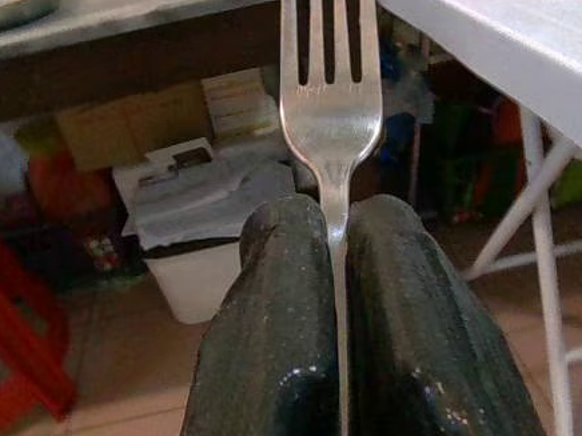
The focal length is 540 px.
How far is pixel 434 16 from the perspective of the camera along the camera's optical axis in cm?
45.2

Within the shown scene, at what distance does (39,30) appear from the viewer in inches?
22.78

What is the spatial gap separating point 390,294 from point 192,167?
3.668 ft

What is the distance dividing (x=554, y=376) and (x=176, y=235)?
66.8 centimetres

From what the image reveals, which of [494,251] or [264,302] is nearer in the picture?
[264,302]

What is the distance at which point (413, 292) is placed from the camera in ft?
0.22

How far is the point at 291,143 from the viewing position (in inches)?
4.56

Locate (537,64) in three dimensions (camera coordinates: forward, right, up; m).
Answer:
(0.323, 0.147, 0.092)

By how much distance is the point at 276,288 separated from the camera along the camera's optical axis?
6.9cm

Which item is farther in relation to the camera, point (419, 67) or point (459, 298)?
point (419, 67)

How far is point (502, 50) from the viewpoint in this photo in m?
0.36

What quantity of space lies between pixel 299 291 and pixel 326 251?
0.045 ft

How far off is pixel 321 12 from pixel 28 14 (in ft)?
1.88

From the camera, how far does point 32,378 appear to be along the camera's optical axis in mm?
986

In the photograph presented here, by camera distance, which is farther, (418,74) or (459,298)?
(418,74)

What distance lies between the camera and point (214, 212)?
1.06 m

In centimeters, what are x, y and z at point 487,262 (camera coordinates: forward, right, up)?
(92.9, 33.2, -7.4)
